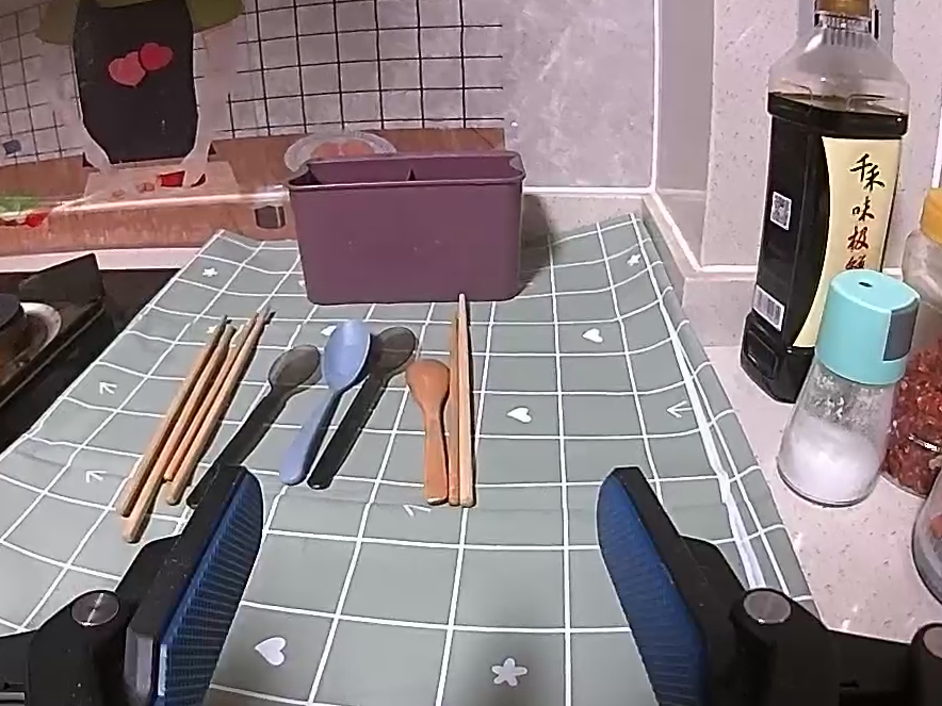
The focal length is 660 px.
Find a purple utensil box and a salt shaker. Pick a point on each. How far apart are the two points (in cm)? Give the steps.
Purple utensil box: pixel (388, 230), depth ≈ 52.1 cm
Salt shaker: pixel (838, 431), depth ≈ 28.2 cm
Offset across the image ≈ 26.9 cm
Depth offset = 52.1 − 28.2 = 23.9 cm
Distance = √(offset across the image² + depth offset²) = √(26.9² + 23.9²) = 36.0 cm
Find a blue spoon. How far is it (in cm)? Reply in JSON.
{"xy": [346, 349], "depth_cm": 45.6}
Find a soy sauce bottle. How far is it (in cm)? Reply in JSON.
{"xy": [838, 91], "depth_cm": 30.9}
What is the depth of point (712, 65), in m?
0.389
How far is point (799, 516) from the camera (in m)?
0.293
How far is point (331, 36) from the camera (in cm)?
60.1
